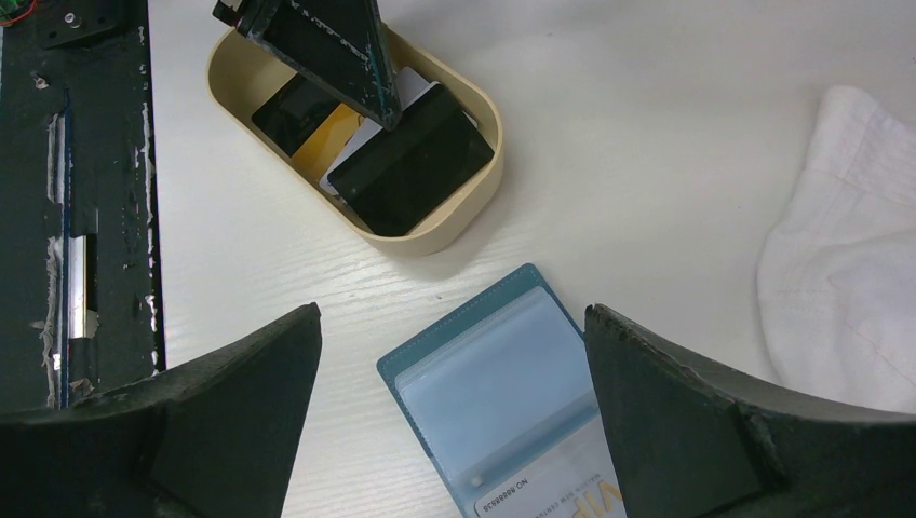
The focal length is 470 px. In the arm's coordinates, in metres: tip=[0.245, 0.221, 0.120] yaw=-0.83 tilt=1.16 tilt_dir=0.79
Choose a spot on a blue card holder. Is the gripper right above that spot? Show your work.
Blue card holder: pixel (487, 378)
Going straight down, the gripper lands at: (475, 344)
Offset right in the image ≈ 0.007 m
Offset up in the image ≈ -0.017 m
Image right, in the arm's axes = (cos(yaw), sin(yaw)) = (cos(-0.83), sin(-0.83)) = (0.675, -0.738)
Image up, in the arm's axes = (-sin(yaw), cos(yaw)) = (0.738, 0.675)
Move = offset right × image right + offset up × image up = 0.007 × (0.675, -0.738) + (-0.017) × (0.738, 0.675) = (-0.008, -0.017) m
Goal = tip + move = (0.245, 0.221) + (-0.008, -0.017) = (0.237, 0.204) m
Length of the move = √((-0.008)² + (-0.017)²) = 0.019 m
Lined up (within 0.02 m)? 0.019 < 0.02, so yes
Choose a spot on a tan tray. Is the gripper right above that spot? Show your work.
Tan tray: pixel (246, 75)
Going straight down, the gripper lands at: (475, 344)
Offset right in the image ≈ -0.148 m
Offset up in the image ≈ 0.177 m
Image right, in the arm's axes = (cos(yaw), sin(yaw)) = (cos(-0.83), sin(-0.83)) = (0.675, -0.738)
Image up, in the arm's axes = (-sin(yaw), cos(yaw)) = (0.738, 0.675)
Move = offset right × image right + offset up × image up = -0.148 × (0.675, -0.738) + 0.177 × (0.738, 0.675) = (0.031, 0.229) m
Goal = tip + move = (0.245, 0.221) + (0.031, 0.229) = (0.276, 0.450) m
Length of the move = √(0.031² + 0.229²) = 0.231 m
Lined up (within 0.02 m)? 0.231 ≥ 0.02, so no
